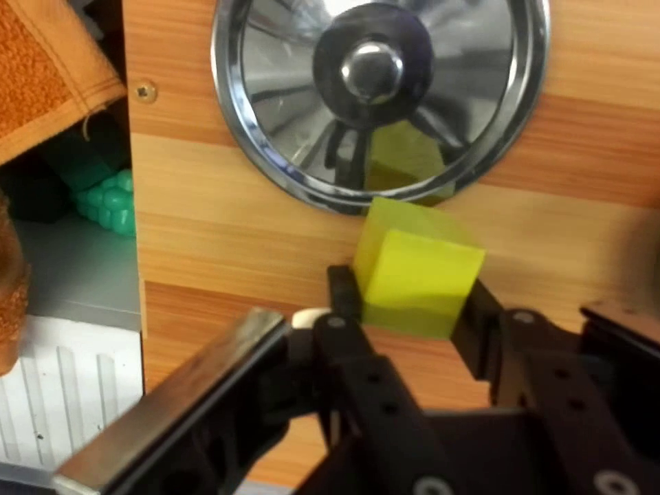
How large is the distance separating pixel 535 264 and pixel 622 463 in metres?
0.12

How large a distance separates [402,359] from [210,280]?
0.278 ft

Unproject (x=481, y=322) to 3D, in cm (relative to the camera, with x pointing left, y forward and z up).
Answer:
(-4.1, 13.8, -2.1)

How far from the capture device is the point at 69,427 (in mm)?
253

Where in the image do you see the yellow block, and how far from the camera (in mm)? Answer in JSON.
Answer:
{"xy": [416, 282], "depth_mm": 147}

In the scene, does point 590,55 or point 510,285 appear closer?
point 590,55

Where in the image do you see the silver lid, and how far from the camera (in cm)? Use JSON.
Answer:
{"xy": [374, 161], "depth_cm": 16.9}

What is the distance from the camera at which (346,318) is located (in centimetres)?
13.1

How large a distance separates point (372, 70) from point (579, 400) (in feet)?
0.36

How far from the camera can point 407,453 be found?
7.4cm

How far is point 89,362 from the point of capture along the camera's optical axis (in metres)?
0.23

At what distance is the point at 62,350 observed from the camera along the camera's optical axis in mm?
228

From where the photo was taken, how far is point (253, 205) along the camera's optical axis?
0.18 metres

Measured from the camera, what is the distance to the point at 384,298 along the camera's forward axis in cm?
15.0

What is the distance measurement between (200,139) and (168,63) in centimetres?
2.6

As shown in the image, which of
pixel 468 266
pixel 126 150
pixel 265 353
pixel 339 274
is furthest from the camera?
pixel 126 150

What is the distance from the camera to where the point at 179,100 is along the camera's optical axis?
0.556 feet

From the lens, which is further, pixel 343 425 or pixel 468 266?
pixel 468 266

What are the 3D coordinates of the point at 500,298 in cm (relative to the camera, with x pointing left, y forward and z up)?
(-6.4, 19.0, -1.9)
